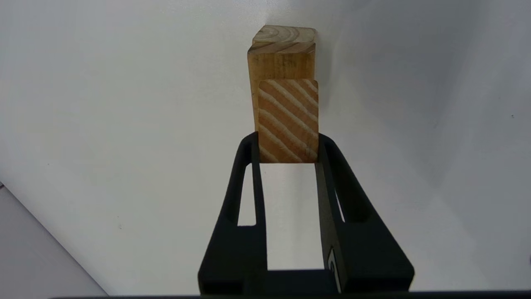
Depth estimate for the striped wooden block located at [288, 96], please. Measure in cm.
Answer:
9.6
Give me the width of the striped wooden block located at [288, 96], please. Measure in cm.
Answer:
2.2
